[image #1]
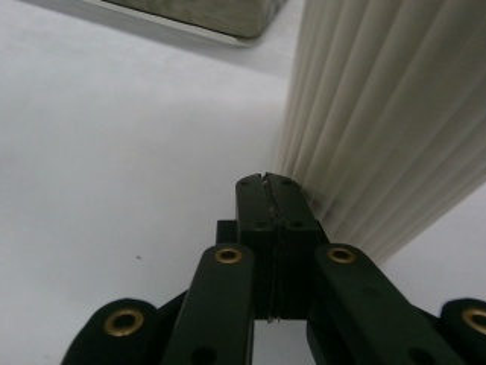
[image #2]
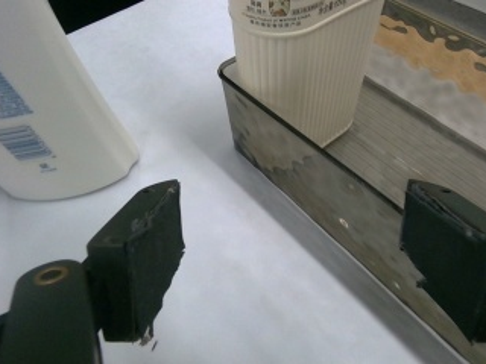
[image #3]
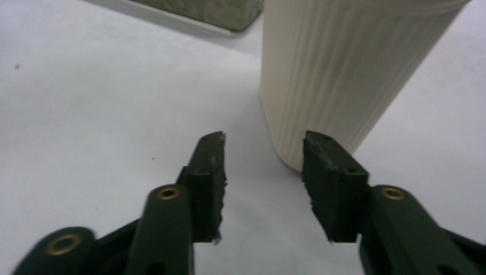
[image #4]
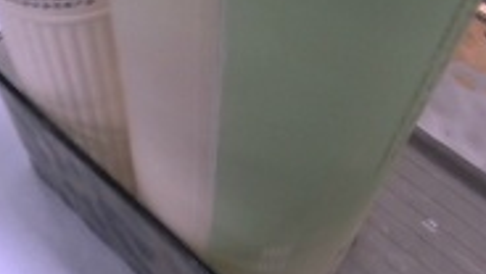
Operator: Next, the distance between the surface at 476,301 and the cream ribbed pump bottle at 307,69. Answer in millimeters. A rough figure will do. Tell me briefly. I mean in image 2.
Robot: Straight line: 144 mm.
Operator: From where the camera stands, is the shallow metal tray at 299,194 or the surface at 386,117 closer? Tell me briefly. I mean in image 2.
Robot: The shallow metal tray at 299,194, I think.
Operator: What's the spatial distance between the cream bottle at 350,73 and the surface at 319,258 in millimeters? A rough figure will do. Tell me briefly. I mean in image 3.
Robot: Best guess: 102 mm.
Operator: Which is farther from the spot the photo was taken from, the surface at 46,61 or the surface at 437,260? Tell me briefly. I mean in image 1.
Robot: The surface at 46,61 is more distant.
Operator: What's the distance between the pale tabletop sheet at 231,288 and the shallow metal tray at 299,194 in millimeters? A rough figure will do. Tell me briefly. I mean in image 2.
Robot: I'd say 76 mm.
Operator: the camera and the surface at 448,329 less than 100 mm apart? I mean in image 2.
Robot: No
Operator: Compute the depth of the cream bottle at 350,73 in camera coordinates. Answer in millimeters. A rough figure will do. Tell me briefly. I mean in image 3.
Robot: It's roughly 99 mm from the lens.
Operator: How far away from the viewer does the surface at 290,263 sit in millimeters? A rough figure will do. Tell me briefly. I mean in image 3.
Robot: Approximately 138 mm.
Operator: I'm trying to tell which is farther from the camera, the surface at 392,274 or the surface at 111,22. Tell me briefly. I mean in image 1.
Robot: The surface at 111,22 is further.
